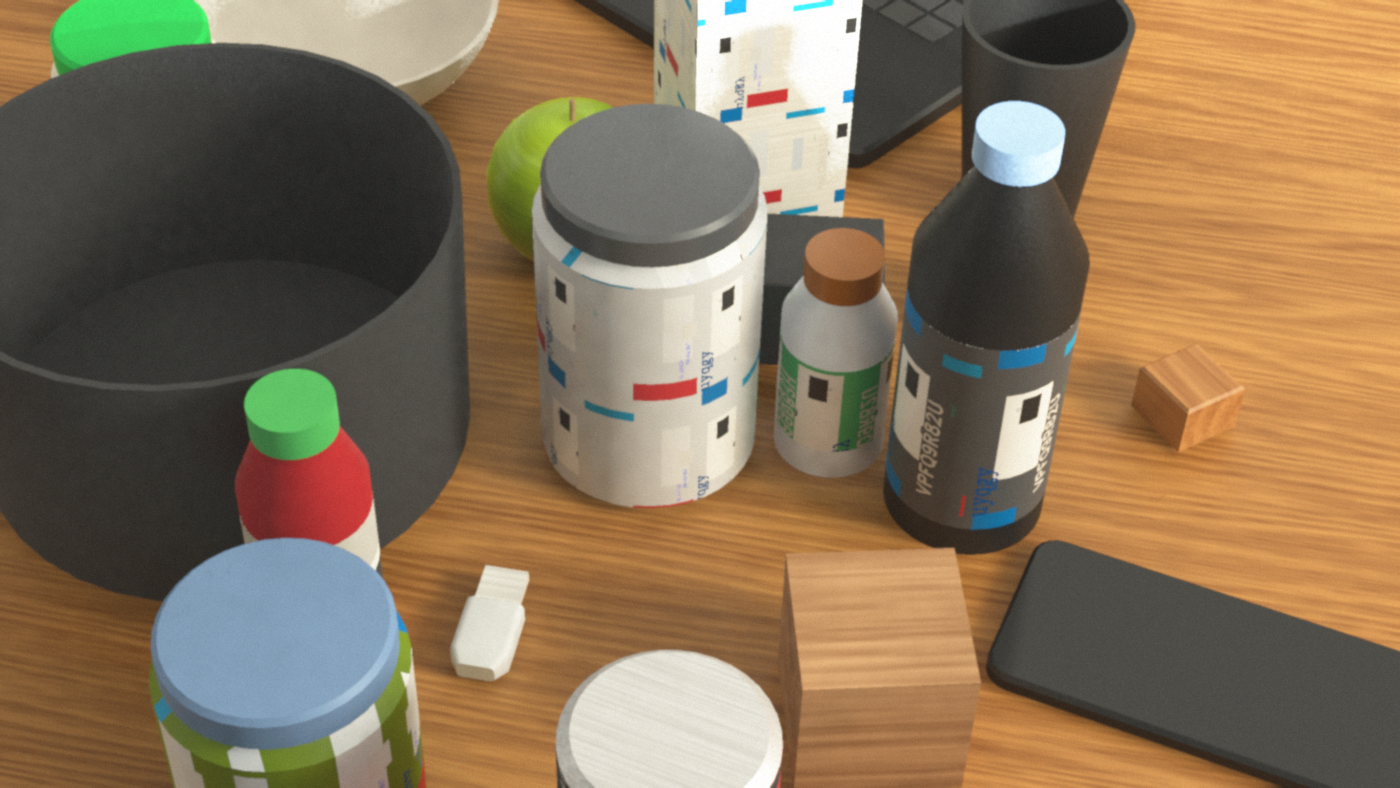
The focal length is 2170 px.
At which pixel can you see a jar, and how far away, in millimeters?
[285, 673], 670 millimeters

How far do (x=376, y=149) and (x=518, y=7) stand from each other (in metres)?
0.235

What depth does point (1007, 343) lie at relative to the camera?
760 mm

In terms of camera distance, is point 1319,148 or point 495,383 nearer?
point 495,383

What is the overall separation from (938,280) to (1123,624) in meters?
0.154

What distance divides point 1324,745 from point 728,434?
247 millimetres

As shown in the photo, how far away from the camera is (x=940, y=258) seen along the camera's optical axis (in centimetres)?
75.6

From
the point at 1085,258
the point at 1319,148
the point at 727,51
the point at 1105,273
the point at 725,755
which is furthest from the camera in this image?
the point at 1319,148

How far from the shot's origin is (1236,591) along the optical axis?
2.722 ft

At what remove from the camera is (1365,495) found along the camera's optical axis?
0.867 meters

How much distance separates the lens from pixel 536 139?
2.986 ft

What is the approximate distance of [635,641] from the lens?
2.644ft

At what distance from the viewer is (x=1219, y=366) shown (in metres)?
0.883

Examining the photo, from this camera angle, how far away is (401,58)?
1.054 metres

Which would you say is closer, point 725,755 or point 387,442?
point 725,755

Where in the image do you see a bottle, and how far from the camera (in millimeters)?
(835, 357), 821 millimeters

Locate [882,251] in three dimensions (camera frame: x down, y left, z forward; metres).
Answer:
(-0.054, -0.069, 0.815)

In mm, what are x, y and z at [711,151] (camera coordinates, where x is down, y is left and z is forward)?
(-88, -4, 788)

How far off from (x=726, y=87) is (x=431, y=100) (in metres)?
0.214
